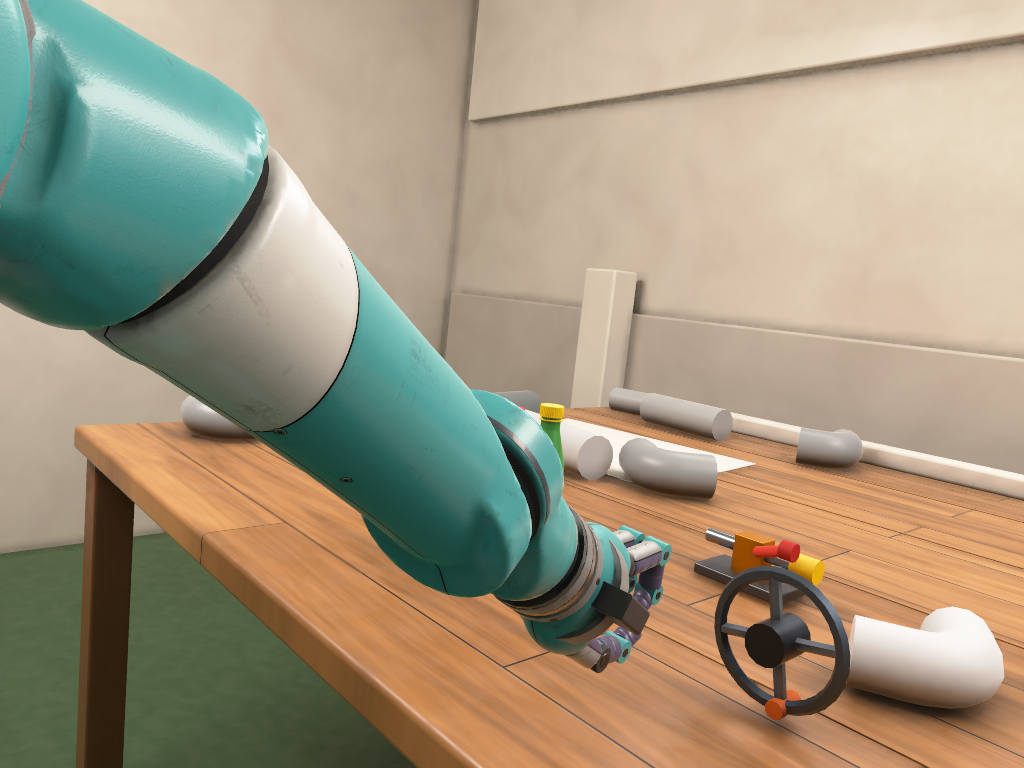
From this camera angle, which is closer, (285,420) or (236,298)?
(236,298)

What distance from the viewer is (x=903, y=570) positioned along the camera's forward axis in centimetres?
107.9

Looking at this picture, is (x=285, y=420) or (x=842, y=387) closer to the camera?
(x=285, y=420)

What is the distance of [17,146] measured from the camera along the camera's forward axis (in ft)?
0.437

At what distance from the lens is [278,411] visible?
216 millimetres

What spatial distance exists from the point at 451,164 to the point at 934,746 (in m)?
3.341

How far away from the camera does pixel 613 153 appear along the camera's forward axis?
115.77 inches

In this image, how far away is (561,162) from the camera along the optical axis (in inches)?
124.03

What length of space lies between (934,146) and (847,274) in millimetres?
405

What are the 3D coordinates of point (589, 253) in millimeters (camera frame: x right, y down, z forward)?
(310, -523, 3036)

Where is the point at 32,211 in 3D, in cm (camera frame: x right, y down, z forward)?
(-8.8, -3.2, 13.9)

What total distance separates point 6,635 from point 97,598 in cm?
97.6

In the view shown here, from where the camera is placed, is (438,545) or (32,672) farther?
(32,672)

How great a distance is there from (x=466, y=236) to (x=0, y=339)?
76.01 inches

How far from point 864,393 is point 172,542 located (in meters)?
2.493

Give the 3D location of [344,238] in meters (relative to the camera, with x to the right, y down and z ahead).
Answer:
(-0.731, -0.635, 3.309)

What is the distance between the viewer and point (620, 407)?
2325mm

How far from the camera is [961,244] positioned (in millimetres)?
2035

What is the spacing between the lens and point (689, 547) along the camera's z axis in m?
1.081

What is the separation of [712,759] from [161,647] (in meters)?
1.967

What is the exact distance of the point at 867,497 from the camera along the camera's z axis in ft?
4.989

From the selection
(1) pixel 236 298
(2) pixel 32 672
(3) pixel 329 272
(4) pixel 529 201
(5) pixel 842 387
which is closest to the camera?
(1) pixel 236 298

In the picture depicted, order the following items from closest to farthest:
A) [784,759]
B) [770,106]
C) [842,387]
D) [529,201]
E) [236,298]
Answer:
[236,298]
[784,759]
[842,387]
[770,106]
[529,201]
